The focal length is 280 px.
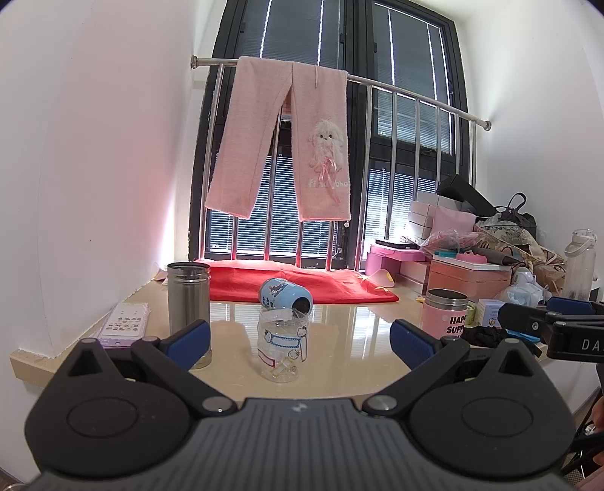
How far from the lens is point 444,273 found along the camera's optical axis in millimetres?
785

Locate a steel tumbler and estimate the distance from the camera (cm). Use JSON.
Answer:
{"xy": [189, 302], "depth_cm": 36.2}

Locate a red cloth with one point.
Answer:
(302, 281)

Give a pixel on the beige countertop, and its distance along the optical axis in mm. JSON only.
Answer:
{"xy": [340, 348], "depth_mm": 491}

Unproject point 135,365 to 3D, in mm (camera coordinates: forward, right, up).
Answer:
(81, -59, -40)

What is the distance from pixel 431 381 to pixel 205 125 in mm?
1253

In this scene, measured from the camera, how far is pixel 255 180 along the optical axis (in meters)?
1.002

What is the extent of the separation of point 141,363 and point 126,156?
2.167 ft

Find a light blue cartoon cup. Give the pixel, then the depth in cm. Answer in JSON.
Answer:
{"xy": [285, 297], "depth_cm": 57.4}

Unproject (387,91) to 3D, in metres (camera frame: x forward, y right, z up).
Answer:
(1.141, 0.405, 0.769)

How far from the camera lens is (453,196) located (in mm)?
1114

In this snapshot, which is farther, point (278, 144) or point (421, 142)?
point (421, 142)

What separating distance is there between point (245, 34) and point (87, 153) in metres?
1.173

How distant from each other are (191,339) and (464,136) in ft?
5.562

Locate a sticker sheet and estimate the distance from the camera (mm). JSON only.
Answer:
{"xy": [127, 323], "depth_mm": 466}

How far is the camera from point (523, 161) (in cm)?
103.1

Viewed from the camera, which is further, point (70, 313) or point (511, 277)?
point (511, 277)

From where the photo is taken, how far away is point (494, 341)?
0.456 meters

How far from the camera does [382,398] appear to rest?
0.062 meters

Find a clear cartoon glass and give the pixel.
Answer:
(282, 349)

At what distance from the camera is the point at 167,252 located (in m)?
1.036

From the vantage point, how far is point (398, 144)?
1.219 meters

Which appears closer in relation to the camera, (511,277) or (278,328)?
(278,328)
